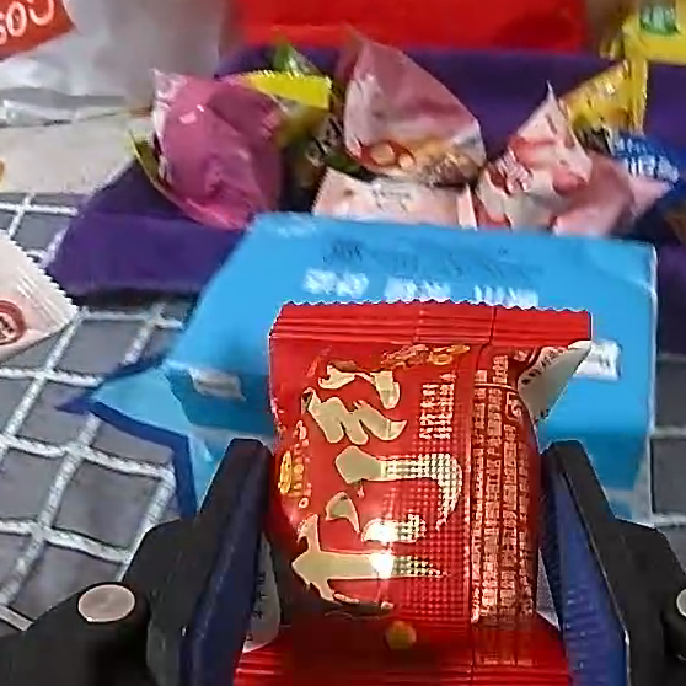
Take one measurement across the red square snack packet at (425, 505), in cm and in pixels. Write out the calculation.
Physical span ≈ 3.8 cm
Edge pixels: (271, 497), (540, 512)
Span in pixels = √((540 - 271)² + (512 - 497)²) = 269 px
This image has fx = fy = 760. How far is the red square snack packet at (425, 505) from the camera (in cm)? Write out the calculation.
Distance = focal length × physical span / span in pixels = 760 × 3.8 / 269 = 10.7 cm
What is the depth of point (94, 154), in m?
0.474
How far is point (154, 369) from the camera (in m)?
0.308
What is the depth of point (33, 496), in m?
0.258
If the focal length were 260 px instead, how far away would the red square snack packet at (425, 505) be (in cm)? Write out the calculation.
Distance = focal length × physical span / span in pixels = 260 × 3.8 / 269 = 3.7 cm
